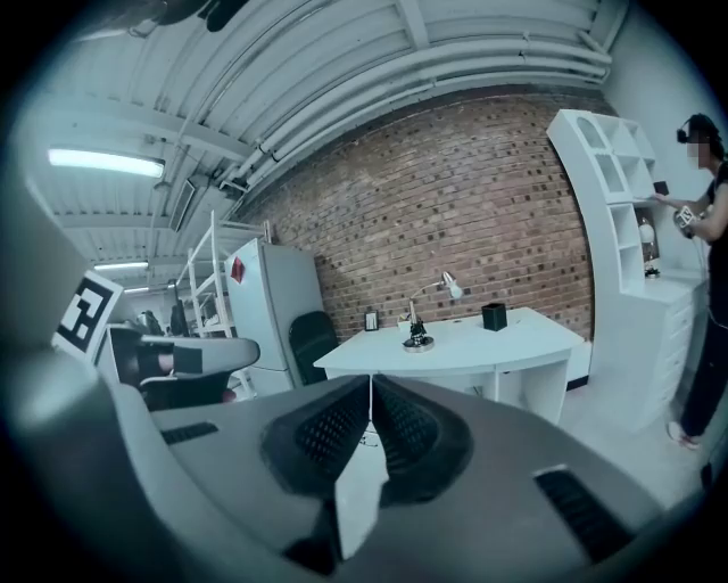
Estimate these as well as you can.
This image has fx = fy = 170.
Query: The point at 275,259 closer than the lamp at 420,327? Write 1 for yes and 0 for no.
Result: 0
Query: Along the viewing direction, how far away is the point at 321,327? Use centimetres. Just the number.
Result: 128.0
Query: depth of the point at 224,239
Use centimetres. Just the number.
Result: 138.4
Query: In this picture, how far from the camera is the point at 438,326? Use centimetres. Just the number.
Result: 104.4
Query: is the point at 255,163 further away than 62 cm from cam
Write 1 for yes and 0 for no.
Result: 1
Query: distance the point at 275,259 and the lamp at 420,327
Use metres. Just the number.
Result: 0.985
